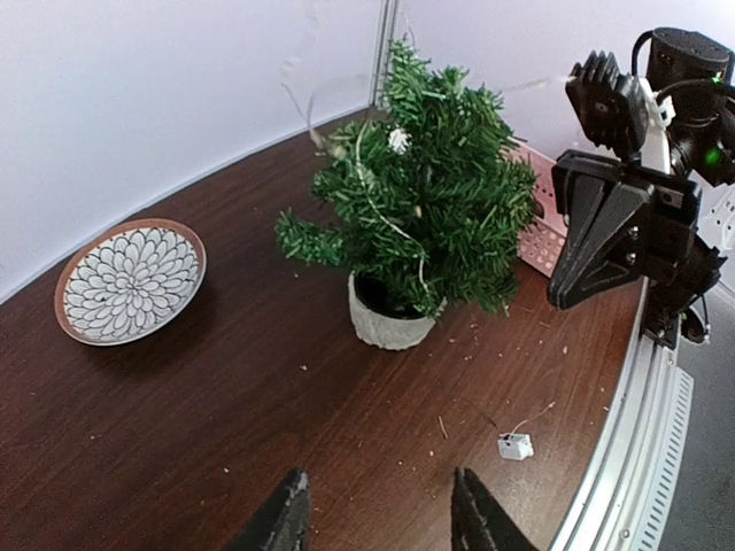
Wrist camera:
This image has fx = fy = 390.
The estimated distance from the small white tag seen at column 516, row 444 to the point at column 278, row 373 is 25 centimetres.
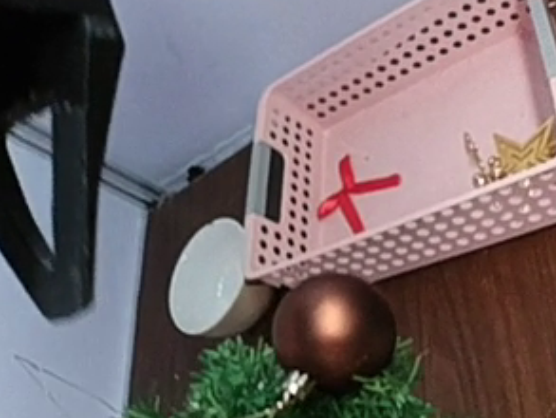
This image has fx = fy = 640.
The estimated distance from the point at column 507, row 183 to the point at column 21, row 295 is 58 centimetres.
